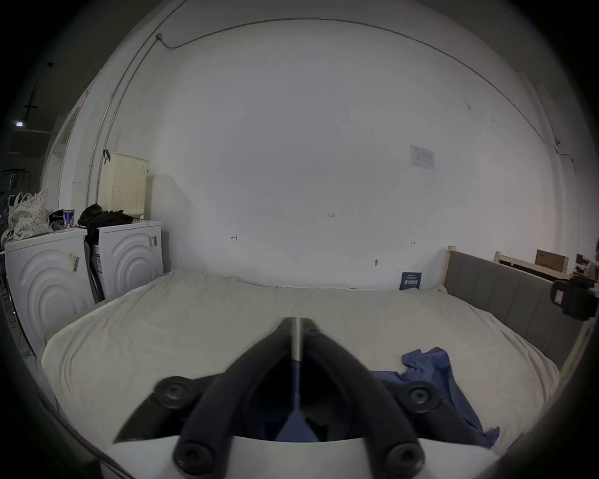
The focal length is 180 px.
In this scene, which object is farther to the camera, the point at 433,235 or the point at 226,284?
the point at 433,235

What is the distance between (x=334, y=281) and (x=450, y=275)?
0.852m

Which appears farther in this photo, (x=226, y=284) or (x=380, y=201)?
(x=380, y=201)

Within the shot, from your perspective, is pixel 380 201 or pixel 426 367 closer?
pixel 426 367

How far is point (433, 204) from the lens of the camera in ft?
3.407

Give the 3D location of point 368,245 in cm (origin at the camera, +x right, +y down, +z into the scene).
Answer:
(45.0, 3.1, 110.7)

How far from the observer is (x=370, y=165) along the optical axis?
1.043 meters

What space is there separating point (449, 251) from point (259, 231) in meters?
1.373

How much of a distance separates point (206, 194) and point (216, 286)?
66.4 cm

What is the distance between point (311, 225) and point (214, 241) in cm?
69.0

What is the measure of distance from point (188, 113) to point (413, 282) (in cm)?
224.8

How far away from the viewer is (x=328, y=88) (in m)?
0.976

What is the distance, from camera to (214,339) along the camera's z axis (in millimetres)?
493

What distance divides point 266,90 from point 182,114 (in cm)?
76.6

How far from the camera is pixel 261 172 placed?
1096mm

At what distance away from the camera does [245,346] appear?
49.2cm

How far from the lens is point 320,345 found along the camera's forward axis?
0.250 feet

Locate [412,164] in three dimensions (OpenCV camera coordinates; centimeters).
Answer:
(79.1, -53.3, 101.7)

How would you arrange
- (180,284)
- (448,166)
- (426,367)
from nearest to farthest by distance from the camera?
(426,367) → (180,284) → (448,166)

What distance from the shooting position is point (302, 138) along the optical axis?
41.28 inches

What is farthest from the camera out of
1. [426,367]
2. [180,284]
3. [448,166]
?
[448,166]

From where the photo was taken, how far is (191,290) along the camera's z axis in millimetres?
799

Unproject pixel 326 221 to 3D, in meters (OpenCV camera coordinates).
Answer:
(0.166, -0.118, 1.108)
